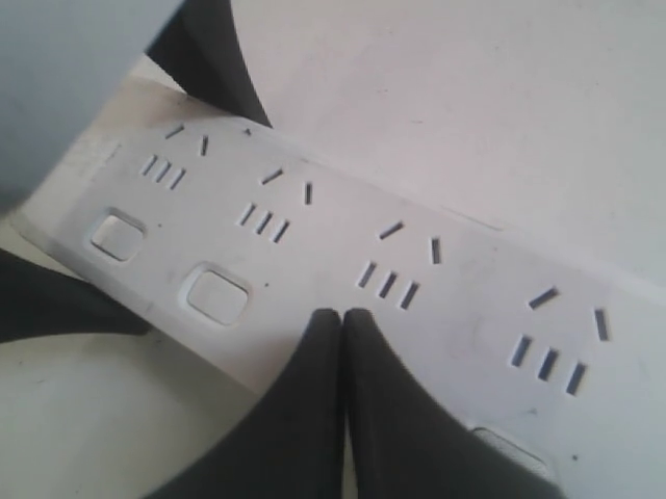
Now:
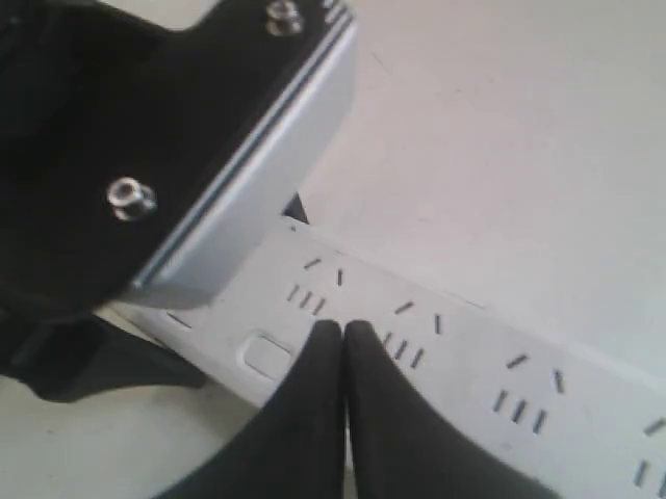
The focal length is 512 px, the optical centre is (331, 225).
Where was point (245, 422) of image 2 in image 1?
[202, 375]
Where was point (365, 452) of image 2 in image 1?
on the gripper
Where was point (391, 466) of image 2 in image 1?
on the gripper
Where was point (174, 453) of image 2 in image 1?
[114, 413]
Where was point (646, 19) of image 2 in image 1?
out of view
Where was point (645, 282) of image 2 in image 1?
out of view
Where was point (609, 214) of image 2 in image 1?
out of view
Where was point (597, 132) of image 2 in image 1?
out of view
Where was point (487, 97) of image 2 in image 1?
out of view
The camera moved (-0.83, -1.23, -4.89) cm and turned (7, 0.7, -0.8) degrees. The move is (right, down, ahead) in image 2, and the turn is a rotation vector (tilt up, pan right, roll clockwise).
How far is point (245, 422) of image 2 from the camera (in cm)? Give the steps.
Same point in image 1: (202, 375)
Lens distortion: small
With the camera's turn undone = (202, 375) rotated by (-7, -0.7, 0.8) degrees = (187, 444)
Parallax in x = 187 - 245 = -58 px
Pixels from centre = 187 - 331 = -144 px
Depth = (focal length · move right - pixels from centre · move ahead) / parallax = (512 · (-0.83) - (-144) · (-4.89)) / (-58) = (-424.96 - 704.16) / (-58) = -1129.12 / (-58) = 19.5 cm
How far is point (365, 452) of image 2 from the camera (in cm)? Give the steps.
Same point in image 1: it moves with the camera, so can't triangulate
Depth by eye ≈ 7.0 cm
